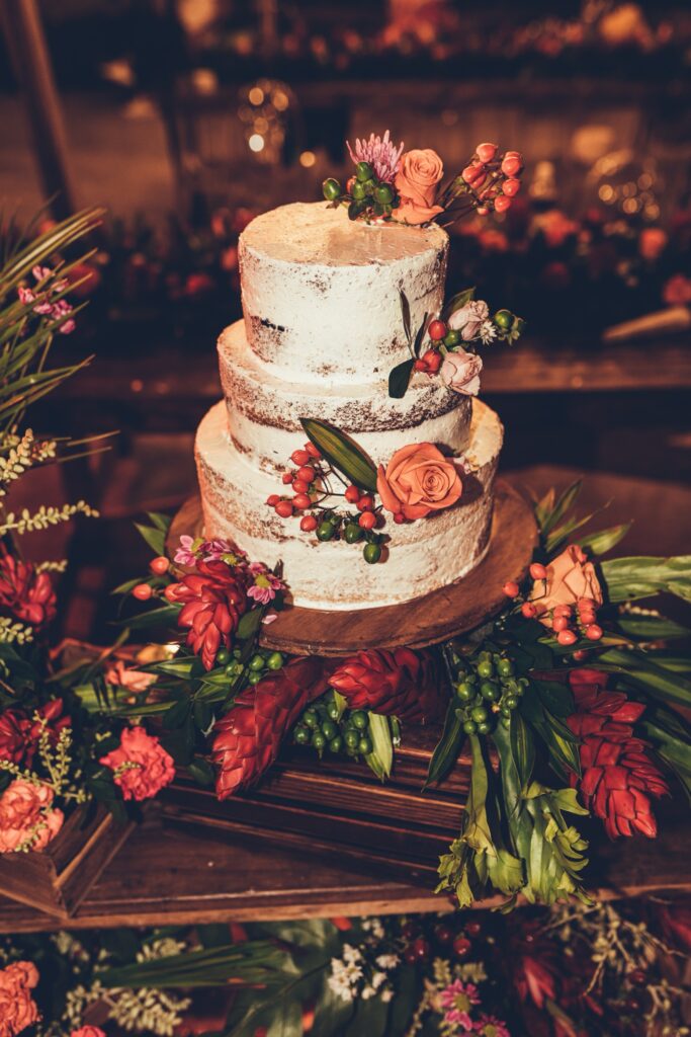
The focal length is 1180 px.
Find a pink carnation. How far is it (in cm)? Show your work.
Pixel: (140, 765)
Endpoints: (123, 730), (154, 795)
Span in the image = sqrt((154 - 123)^2 + (795 - 730)^2) = 72 px
True span: about 6.2 cm
Distance from the camera = focal length * true span / span in the image = 1180 * 6.2 / 72 = 101.6 cm
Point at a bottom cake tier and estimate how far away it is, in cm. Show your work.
Pixel: (340, 559)
Endpoints: (203, 513), (487, 538)
Span in the image = sqrt((487 - 203)^2 + (538 - 513)^2) = 285 px
True span: about 24.1 cm
Distance from the camera = focal length * true span / span in the image = 1180 * 24.1 / 285 = 99.8 cm
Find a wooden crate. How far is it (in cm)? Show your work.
Pixel: (341, 808)
Endpoints: (165, 808), (461, 808)
Span in the image = 461 - 165 = 296 px
True span: about 26.2 cm
Distance from the camera = focal length * true span / span in the image = 1180 * 26.2 / 296 = 104.4 cm
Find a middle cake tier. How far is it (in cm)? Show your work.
Pixel: (333, 403)
Endpoints: (225, 397), (469, 426)
Span in the image = sqrt((469 - 225)^2 + (426 - 397)^2) = 246 px
True span: about 19.7 cm
Distance from the camera = focal length * true span / span in the image = 1180 * 19.7 / 246 = 94.5 cm
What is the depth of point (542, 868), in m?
0.953
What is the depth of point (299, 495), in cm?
93.0
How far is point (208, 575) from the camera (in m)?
0.946
